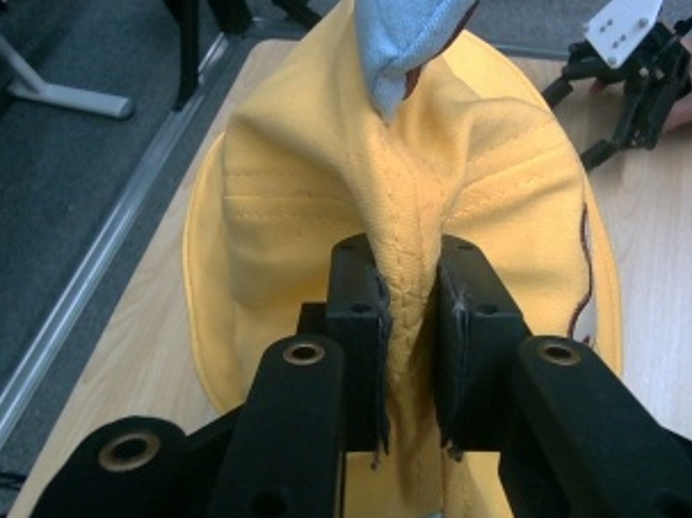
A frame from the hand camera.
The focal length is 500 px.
The spot at (425, 23) has a depth from the camera of 0.082 m.
In the real scene, the spot at (309, 243) and the spot at (53, 172) are separated by 1.669 m, point to point.
Seen from the camera, the spot at (53, 172) lies at a depth of 1.525 m.
From the lens, the spot at (7, 373) is about 1.238 m away.
Relative to the camera, the spot at (309, 243) sits at a depth of 0.132 m.
Judging by eye, the spot at (515, 272) is 0.132 m from the camera.
Measured from the camera, the spot at (42, 425) is 1.162 m away.
Straight-line distance, the spot at (478, 160) to the spot at (425, 23): 0.047 m.
